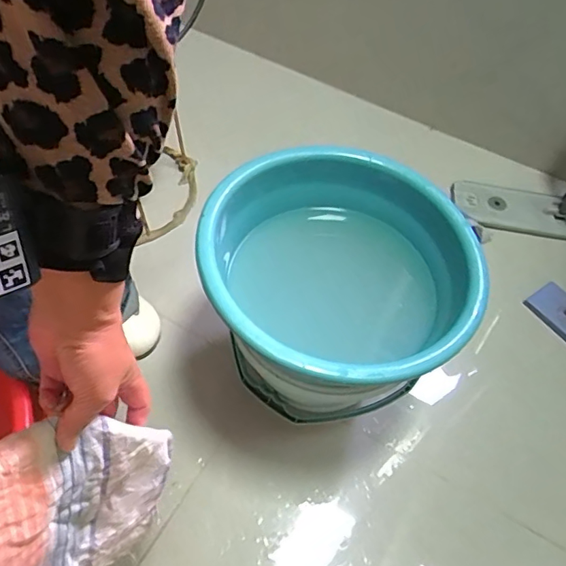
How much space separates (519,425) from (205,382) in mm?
525

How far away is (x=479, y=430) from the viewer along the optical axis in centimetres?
83.8

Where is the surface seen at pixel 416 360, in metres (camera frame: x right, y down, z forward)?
(0.143, 0.083, 0.533)

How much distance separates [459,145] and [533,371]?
0.629 m

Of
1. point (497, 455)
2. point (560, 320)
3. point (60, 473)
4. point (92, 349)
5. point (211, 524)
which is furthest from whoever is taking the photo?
point (560, 320)

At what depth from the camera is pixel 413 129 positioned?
1.330 m

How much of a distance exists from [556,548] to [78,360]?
683 millimetres

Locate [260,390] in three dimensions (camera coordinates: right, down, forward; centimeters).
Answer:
(-3.3, 15.8, 73.3)

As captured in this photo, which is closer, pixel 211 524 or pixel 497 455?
pixel 211 524

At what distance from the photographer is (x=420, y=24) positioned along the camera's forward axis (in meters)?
0.838

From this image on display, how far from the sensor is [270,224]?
754 millimetres

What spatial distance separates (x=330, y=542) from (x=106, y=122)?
2.118 feet

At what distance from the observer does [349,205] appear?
0.724 metres

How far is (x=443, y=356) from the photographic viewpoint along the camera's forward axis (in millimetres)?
534

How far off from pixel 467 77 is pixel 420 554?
71.0cm

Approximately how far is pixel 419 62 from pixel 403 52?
5.4cm

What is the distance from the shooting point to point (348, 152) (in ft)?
2.202

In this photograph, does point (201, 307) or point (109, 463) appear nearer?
point (109, 463)

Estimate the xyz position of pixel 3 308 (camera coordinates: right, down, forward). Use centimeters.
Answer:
(-31.8, 2.9, 56.7)

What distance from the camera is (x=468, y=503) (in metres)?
0.726

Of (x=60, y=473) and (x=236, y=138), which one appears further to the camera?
(x=236, y=138)

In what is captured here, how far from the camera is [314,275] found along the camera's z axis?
75.4 cm

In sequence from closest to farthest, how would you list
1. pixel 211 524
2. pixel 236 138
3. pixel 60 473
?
1. pixel 60 473
2. pixel 211 524
3. pixel 236 138
